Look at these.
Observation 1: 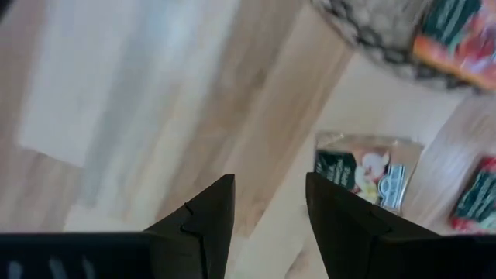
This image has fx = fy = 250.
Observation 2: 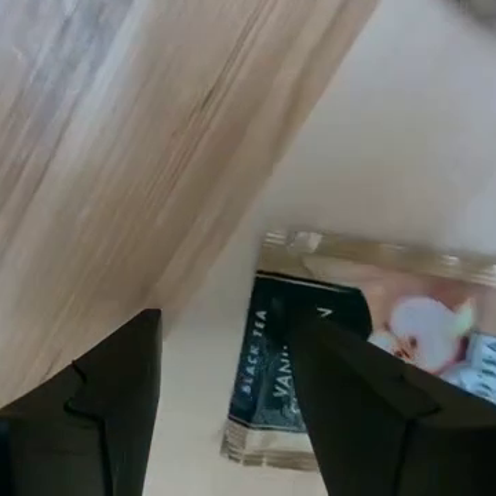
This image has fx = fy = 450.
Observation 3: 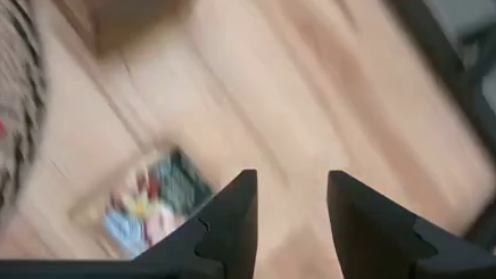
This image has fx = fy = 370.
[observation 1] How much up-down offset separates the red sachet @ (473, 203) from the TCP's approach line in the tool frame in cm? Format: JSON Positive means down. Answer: {"down_cm": 7}
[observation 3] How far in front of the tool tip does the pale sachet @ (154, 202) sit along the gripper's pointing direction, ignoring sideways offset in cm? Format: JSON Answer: {"result_cm": 12}
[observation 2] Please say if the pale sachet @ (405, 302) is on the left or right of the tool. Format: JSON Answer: {"result": "right"}
